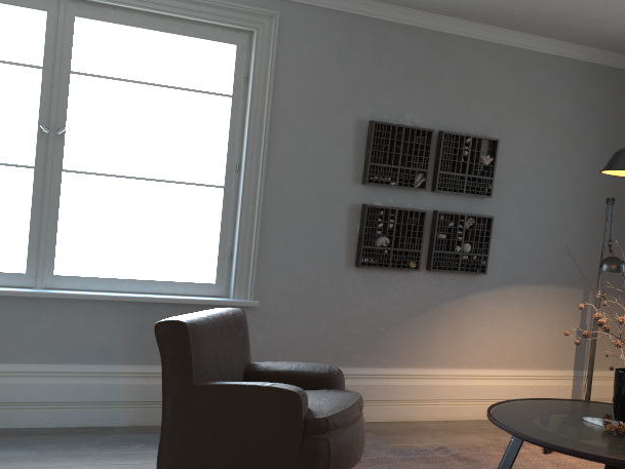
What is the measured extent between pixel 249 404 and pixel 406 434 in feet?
6.31

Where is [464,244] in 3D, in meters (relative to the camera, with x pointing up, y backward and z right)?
(-0.07, -6.28, 1.05)

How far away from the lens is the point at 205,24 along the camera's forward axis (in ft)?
18.1

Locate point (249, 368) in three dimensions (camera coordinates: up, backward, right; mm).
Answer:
(-717, -4846, -333)

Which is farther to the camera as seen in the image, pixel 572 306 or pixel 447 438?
pixel 572 306

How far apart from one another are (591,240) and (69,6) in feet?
13.3

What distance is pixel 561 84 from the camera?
6.61m

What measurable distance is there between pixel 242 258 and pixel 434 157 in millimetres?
1535

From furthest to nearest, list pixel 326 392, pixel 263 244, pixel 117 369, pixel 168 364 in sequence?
pixel 263 244 → pixel 117 369 → pixel 326 392 → pixel 168 364

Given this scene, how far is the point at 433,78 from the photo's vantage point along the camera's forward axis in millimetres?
6146

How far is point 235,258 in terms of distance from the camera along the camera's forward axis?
5611mm

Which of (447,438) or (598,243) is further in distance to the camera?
(598,243)

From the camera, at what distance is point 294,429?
161 inches

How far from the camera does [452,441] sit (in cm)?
569

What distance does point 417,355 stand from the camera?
6.22 metres

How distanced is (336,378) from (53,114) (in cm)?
216

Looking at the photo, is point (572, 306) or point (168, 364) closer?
point (168, 364)

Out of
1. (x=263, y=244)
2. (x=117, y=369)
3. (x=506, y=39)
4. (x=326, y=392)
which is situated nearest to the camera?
(x=326, y=392)

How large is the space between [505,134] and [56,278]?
3.22 metres

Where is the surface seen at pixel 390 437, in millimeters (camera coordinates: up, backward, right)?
(-1269, -5655, 487)

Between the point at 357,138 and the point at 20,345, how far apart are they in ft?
8.01

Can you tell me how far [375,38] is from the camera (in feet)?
19.5

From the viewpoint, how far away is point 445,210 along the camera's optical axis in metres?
6.25
